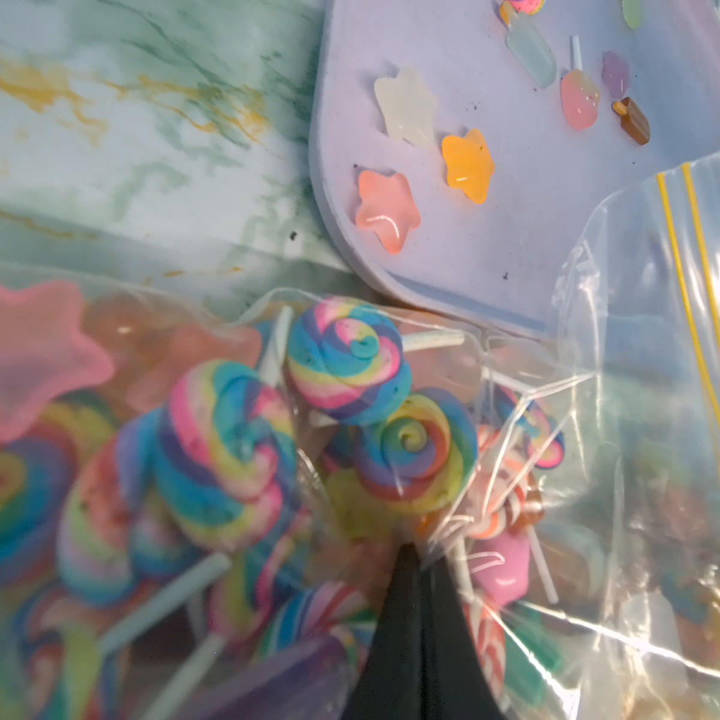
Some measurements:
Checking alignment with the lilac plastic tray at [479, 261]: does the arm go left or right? right
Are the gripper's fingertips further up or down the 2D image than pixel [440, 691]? Up
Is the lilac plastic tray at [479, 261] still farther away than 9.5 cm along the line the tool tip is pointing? No
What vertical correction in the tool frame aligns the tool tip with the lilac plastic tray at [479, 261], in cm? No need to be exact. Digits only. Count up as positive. +5
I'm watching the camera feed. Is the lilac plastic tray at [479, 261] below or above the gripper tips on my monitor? Above
